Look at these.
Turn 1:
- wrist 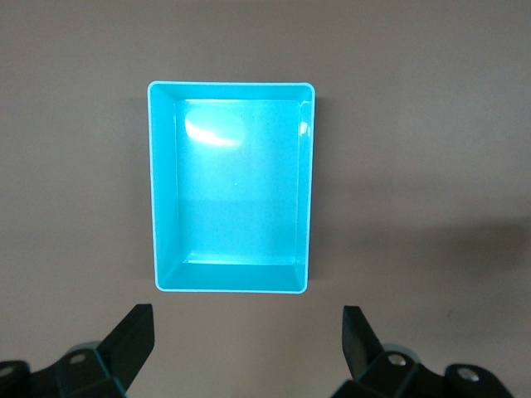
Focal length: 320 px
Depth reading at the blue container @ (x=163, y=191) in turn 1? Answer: It's roughly 523 millimeters from the lens.
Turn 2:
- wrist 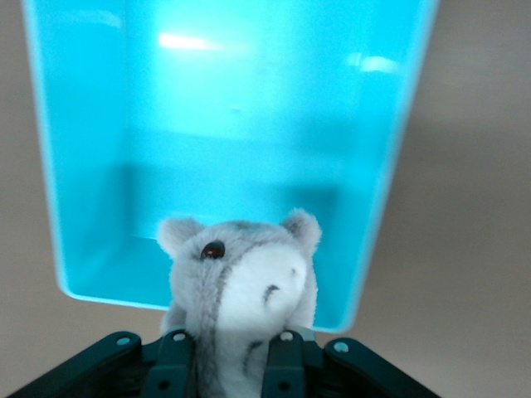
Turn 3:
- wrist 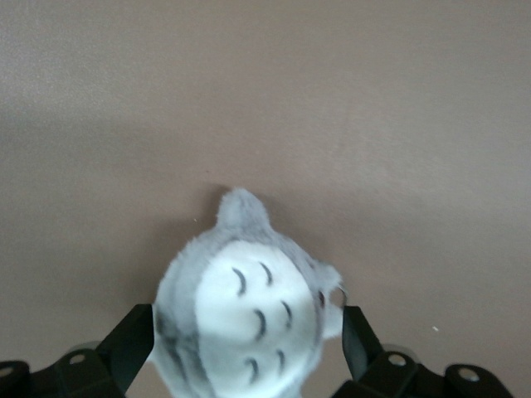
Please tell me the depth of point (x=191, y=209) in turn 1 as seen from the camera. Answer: It's roughly 590 millimeters from the lens.
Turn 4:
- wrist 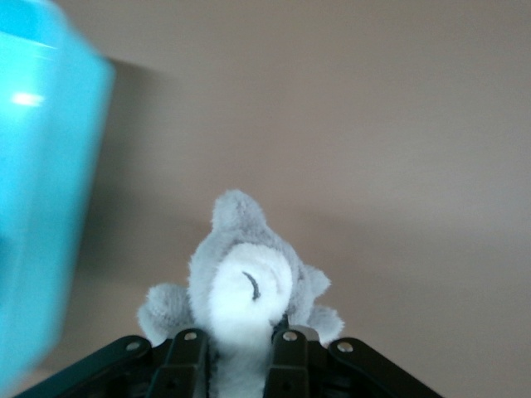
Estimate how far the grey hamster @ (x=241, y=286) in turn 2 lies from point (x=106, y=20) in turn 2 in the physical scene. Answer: roughly 268 millimeters
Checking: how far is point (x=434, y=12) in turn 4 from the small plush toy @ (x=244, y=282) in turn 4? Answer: Just about 331 millimeters.
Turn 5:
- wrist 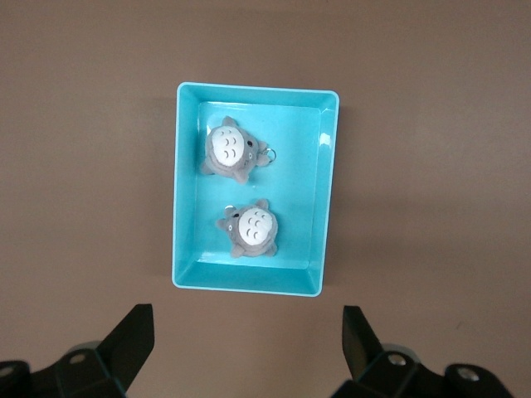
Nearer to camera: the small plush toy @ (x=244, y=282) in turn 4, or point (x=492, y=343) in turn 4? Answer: Looks like the small plush toy @ (x=244, y=282) in turn 4.
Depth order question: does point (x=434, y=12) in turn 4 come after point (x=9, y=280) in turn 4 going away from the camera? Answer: Yes
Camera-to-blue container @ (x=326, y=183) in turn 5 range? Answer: About 510 millimeters.
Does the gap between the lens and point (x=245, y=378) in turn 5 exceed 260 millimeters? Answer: Yes
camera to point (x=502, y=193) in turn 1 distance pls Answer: Approximately 586 millimeters.
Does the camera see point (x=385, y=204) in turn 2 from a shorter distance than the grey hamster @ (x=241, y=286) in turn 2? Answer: No
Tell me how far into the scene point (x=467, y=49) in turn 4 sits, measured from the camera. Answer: About 317 millimeters.
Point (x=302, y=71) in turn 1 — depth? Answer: Maybe 550 millimeters.
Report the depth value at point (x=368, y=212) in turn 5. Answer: I'd estimate 599 millimeters.
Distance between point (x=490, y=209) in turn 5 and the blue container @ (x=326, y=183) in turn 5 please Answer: Close to 338 millimeters.
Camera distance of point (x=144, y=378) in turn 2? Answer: Roughly 105 millimeters from the viewpoint.
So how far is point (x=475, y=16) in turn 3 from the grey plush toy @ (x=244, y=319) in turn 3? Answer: About 214 millimeters.
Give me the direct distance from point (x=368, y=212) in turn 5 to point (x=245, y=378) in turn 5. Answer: Around 412 millimeters.
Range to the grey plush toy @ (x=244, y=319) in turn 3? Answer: 135 millimeters.
